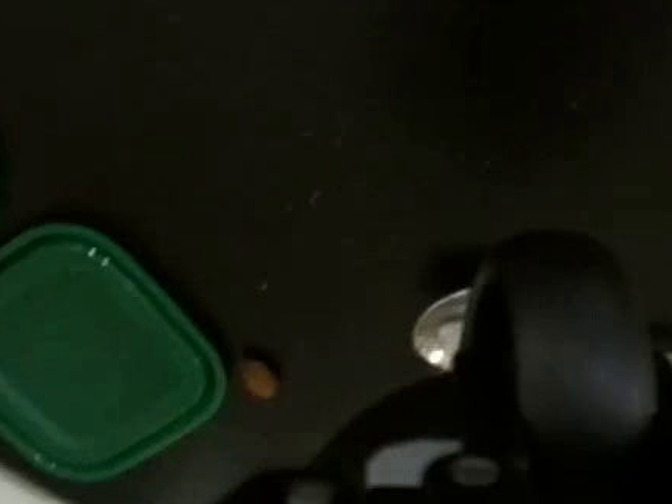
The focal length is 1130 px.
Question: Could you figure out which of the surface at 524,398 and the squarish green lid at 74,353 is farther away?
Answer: squarish green lid at 74,353

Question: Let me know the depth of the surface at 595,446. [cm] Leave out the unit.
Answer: 14.0

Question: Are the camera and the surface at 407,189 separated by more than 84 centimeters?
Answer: No

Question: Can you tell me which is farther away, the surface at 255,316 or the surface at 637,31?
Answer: surface at 255,316

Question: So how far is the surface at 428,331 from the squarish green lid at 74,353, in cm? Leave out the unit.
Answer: 12.7

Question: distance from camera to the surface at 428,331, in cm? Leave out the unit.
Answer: 35.7

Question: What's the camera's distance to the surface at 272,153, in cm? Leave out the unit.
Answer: 35.4

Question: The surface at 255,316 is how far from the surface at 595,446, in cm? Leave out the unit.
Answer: 25.1

